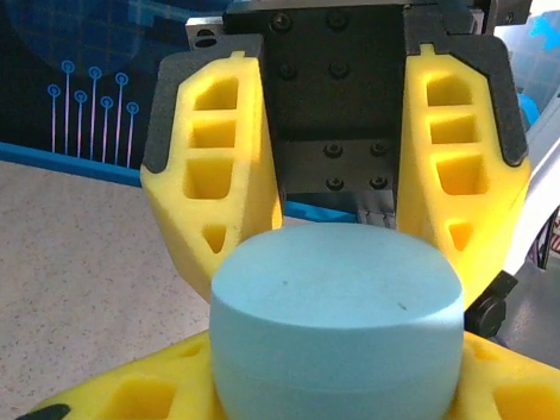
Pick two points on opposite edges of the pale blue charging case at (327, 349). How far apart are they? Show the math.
Real size ~ 3.6 cm
Opposite edges: (212, 349), (460, 349)
Size in pixels = 460 - 212 = 248 px
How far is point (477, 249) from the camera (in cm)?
9.0
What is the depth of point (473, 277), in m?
0.093
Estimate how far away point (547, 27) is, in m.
0.660
